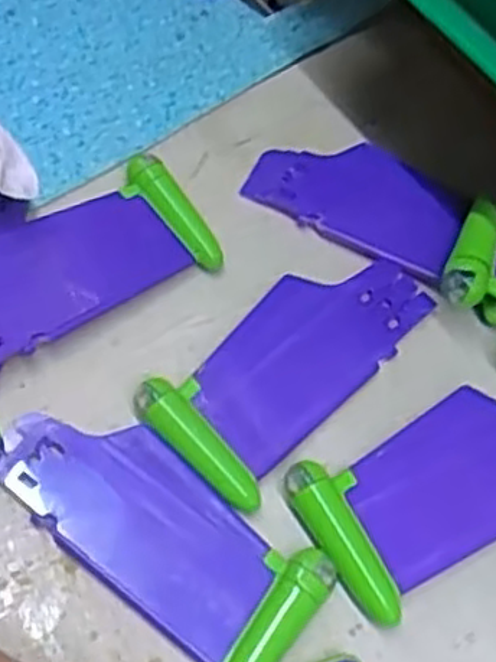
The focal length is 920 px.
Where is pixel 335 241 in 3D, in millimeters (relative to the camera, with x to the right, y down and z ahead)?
(27, -29, 295)

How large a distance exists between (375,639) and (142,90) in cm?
18.7

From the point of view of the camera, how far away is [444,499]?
10.27 inches

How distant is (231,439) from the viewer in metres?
0.26

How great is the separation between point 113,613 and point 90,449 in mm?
43

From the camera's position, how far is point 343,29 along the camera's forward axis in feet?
1.11

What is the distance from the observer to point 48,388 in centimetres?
26.0

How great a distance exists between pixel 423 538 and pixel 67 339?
0.364 feet

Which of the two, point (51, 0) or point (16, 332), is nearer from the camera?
point (16, 332)

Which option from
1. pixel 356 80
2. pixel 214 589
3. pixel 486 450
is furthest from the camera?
pixel 356 80

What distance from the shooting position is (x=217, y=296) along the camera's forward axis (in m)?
0.28

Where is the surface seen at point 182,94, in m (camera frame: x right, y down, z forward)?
(-0.023, -0.082, 0.315)

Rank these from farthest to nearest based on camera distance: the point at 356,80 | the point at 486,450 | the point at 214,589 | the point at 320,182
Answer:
1. the point at 356,80
2. the point at 320,182
3. the point at 486,450
4. the point at 214,589

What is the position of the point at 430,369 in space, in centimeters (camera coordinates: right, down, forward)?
(5.3, 1.1, 28.1)

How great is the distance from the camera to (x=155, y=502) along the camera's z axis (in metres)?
0.25

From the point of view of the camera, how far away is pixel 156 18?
1.071ft

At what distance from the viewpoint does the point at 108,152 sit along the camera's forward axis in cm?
29.9

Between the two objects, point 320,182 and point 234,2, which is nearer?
point 320,182

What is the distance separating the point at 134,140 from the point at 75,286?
65 millimetres

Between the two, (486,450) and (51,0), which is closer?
(486,450)

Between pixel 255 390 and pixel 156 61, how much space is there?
0.419 ft

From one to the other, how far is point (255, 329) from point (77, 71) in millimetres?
114

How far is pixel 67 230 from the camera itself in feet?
0.90
